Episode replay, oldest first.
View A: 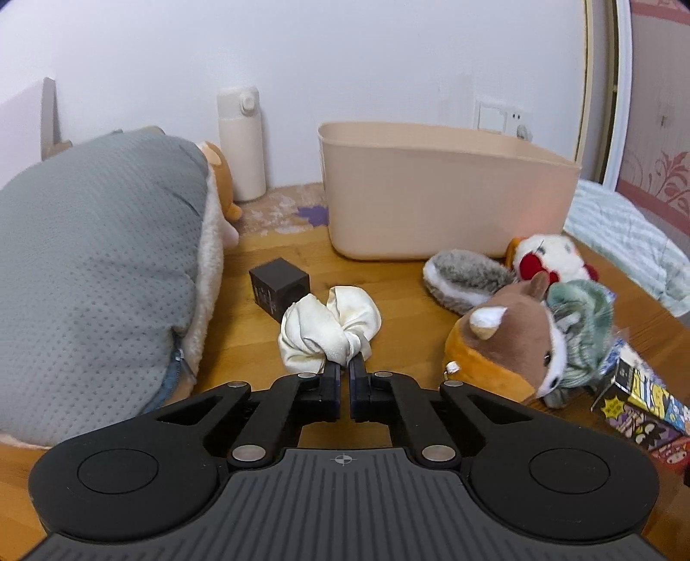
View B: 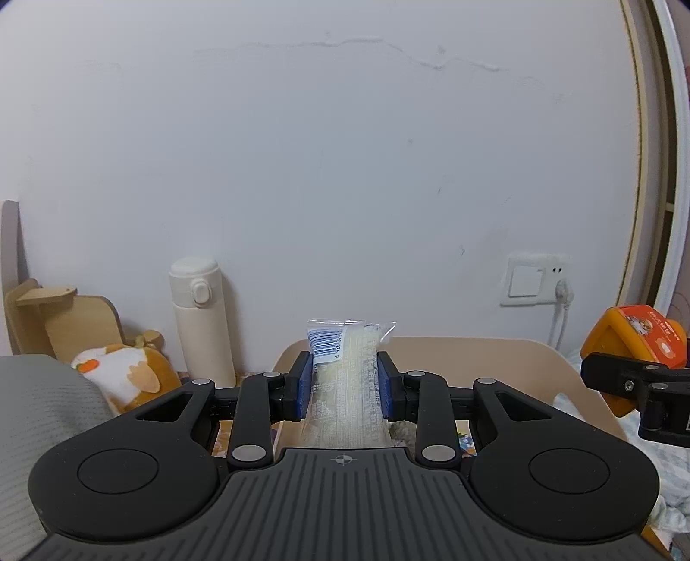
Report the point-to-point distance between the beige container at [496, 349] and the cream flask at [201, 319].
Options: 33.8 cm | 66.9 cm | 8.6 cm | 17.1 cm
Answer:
33.8 cm
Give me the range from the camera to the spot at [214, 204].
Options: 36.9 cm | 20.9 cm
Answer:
36.9 cm
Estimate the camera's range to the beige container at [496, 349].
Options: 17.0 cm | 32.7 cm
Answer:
32.7 cm
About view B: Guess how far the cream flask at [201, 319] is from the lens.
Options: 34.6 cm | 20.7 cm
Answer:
34.6 cm
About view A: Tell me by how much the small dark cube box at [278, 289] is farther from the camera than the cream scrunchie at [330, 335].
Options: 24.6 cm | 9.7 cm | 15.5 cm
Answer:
9.7 cm
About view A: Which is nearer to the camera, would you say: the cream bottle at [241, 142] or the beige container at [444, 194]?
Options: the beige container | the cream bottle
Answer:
the beige container
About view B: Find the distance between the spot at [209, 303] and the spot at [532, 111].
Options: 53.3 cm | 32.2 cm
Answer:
53.3 cm
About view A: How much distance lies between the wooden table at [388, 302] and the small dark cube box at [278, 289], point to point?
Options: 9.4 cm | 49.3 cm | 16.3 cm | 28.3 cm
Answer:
9.4 cm
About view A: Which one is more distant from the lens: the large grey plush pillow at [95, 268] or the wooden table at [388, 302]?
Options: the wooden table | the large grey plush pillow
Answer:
the wooden table
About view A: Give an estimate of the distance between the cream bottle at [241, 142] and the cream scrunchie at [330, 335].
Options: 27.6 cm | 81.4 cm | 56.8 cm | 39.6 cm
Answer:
39.6 cm
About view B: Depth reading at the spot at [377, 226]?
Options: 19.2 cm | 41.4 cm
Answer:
41.4 cm
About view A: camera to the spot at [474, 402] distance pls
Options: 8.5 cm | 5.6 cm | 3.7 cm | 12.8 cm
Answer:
8.5 cm
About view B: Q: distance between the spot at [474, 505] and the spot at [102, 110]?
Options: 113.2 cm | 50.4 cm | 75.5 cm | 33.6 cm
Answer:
50.4 cm
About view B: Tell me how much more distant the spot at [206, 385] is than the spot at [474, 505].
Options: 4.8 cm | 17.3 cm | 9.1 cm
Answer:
4.8 cm
